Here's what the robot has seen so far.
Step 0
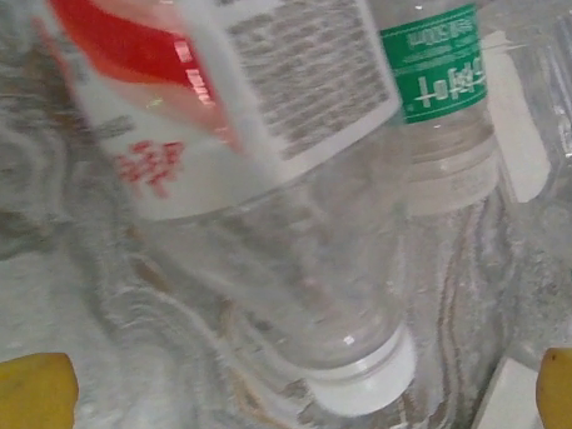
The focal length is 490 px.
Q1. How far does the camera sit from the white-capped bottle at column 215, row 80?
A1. 83 mm

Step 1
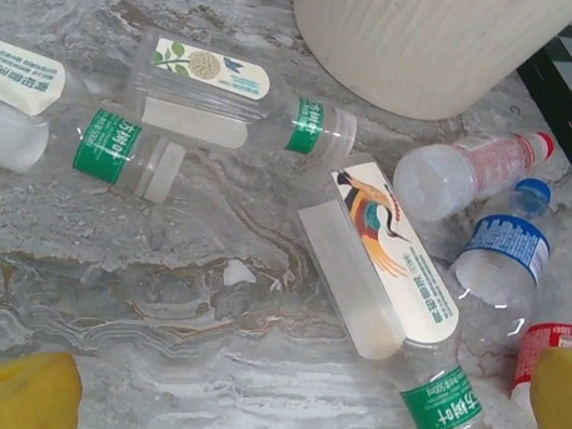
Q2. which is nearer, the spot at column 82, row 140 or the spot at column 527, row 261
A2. the spot at column 82, row 140

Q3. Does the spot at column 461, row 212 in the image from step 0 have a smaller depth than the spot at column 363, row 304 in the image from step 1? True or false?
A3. true

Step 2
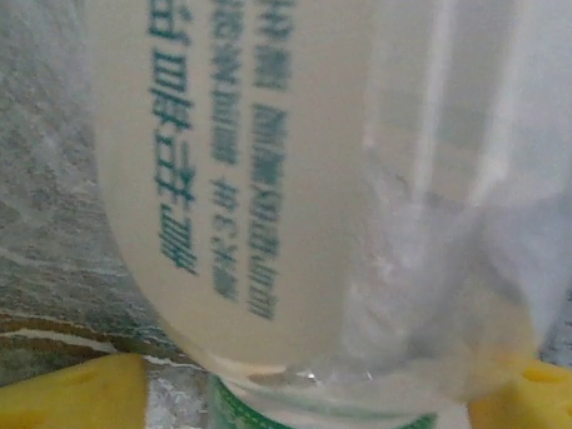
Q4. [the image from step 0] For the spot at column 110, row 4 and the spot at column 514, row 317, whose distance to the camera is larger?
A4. the spot at column 514, row 317

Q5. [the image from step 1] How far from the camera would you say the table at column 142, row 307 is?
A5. 295 mm

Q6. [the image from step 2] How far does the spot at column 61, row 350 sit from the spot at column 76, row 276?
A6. 13 mm

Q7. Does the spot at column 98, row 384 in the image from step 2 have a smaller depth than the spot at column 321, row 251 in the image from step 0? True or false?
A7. true

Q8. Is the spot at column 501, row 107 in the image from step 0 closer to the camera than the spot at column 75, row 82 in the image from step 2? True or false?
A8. false

